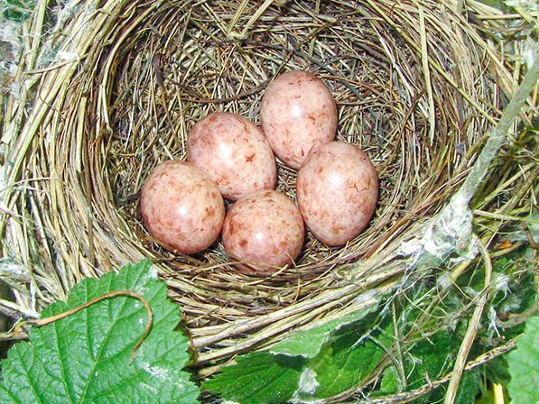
**Question:** Tell me if the pink speckled egg near column 337, row 192 would slide into a 4 cm opening without touching the sides.
**Answer:** yep

**Question:** what depth is the pink speckled egg near column 337, row 192 at
Answer in cm. Roughly is fine.
**Answer:** approximately 21 cm

